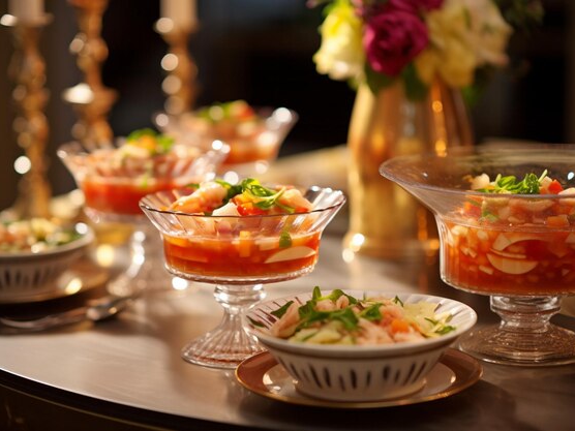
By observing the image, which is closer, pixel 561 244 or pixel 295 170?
pixel 561 244

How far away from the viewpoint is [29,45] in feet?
9.46

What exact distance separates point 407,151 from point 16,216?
1.12 metres

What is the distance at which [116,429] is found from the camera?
161 cm

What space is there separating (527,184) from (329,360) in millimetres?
545

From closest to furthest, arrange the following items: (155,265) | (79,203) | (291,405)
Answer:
(291,405), (155,265), (79,203)

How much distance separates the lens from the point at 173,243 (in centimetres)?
184

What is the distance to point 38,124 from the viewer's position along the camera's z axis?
2928mm

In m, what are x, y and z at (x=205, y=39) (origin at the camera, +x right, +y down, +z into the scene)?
(-0.50, -1.07, 6.57)

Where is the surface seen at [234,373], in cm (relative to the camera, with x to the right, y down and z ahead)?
(-9, 26, 175)

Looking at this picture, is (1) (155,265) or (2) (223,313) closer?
(2) (223,313)

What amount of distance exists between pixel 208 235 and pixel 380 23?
0.81m

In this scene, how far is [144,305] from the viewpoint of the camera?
7.31 ft

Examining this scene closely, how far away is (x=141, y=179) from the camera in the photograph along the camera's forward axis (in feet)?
7.68

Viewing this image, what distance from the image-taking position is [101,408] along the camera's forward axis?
63.7 inches

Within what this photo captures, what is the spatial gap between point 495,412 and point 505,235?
324mm

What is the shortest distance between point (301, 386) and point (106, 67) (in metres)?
5.28

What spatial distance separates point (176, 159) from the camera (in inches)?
91.9

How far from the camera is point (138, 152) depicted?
239 cm

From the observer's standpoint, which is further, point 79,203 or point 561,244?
point 79,203

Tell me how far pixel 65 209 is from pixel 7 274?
3.20 ft

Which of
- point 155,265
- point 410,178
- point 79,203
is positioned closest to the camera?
point 410,178

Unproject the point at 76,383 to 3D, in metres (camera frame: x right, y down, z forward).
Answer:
(-0.33, 0.27, 1.71)
